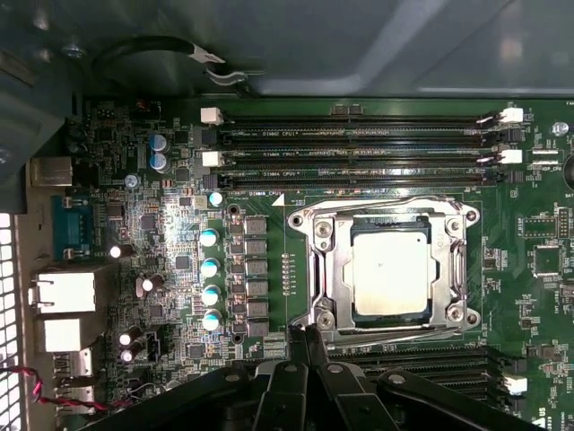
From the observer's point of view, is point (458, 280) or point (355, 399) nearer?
point (355, 399)

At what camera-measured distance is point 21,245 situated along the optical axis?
0.144 meters

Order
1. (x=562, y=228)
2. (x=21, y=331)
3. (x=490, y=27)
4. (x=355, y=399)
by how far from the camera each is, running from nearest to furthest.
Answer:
(x=355, y=399)
(x=490, y=27)
(x=21, y=331)
(x=562, y=228)

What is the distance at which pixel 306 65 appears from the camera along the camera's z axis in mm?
158

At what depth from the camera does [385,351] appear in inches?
7.53

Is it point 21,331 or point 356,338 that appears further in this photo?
point 356,338

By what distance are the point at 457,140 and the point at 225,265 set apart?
0.140 m

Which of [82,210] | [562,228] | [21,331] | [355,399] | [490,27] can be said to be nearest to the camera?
[355,399]

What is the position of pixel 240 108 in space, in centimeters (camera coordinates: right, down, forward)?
(-2.3, -5.8, 18.2)

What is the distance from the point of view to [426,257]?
0.184 meters

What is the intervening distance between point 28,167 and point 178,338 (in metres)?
0.106

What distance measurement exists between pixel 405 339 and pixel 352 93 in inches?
5.28

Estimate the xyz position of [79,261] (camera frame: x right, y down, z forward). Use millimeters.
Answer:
(-101, 19, 174)

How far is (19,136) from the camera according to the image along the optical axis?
114 mm

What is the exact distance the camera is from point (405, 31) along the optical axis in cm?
12.5

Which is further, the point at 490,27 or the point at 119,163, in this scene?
the point at 119,163

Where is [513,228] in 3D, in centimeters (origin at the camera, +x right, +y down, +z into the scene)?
(12.7, 0.3, 19.6)

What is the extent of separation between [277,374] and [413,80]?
14.5 centimetres

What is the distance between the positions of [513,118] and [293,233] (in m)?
0.123

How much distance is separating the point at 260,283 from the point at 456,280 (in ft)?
0.340

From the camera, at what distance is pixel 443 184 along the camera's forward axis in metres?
0.190

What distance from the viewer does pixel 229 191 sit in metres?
0.182

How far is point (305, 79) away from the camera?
0.172 metres
